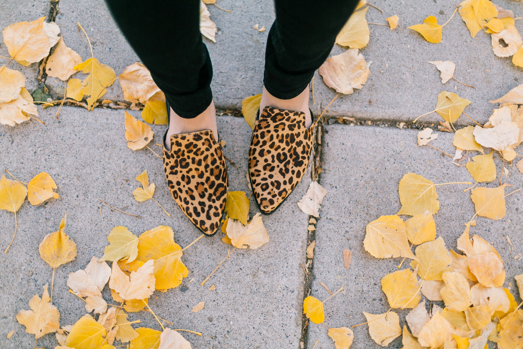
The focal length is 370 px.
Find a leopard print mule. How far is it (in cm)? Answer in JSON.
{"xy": [197, 178], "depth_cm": 49.5}
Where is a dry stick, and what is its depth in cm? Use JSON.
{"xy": [117, 209], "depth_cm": 53.6}
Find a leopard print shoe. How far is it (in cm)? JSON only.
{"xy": [278, 156], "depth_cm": 50.7}
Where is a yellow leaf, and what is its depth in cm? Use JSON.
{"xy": [162, 256], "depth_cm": 50.9}
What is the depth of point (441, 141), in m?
0.57
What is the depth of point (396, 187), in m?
0.56
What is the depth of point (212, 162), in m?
0.50
